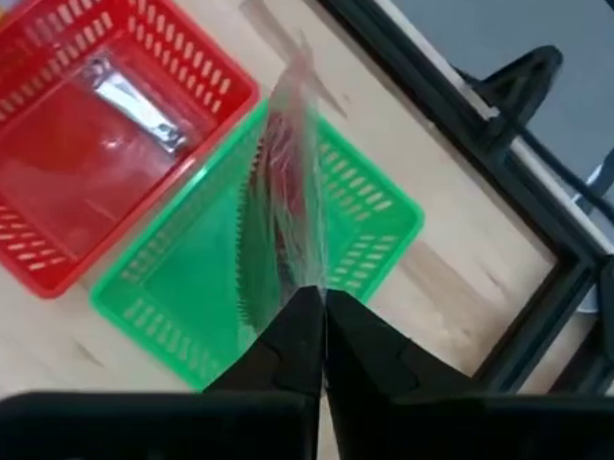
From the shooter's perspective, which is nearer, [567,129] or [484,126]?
[484,126]

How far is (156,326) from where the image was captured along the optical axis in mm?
240

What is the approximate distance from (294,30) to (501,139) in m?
0.160

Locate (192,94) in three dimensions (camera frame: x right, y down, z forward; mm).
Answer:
(-73, -86, 274)

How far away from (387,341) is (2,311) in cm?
25.1

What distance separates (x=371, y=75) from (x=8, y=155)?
0.241 meters

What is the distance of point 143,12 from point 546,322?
0.331m

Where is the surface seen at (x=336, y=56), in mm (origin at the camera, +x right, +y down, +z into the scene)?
(20, -123, 312)

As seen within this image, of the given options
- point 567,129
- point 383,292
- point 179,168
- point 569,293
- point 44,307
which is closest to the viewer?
point 179,168

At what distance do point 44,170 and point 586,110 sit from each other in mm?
1623

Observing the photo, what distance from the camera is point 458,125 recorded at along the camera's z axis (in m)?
0.314

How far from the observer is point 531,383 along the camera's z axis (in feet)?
1.056

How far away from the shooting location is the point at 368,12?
11.86 inches

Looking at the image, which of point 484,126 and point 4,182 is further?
point 484,126

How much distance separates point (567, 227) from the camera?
32.9 centimetres

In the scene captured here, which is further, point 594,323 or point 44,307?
point 594,323

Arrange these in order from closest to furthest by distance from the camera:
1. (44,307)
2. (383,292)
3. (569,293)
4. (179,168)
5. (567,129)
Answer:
(179,168)
(44,307)
(383,292)
(569,293)
(567,129)

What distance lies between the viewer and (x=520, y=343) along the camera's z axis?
0.314 metres

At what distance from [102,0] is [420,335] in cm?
28.8

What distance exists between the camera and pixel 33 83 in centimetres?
24.1

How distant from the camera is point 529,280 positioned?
337mm

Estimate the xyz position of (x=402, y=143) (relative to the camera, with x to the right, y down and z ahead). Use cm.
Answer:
(6.8, -6.2, 32.0)

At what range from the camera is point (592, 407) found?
37mm
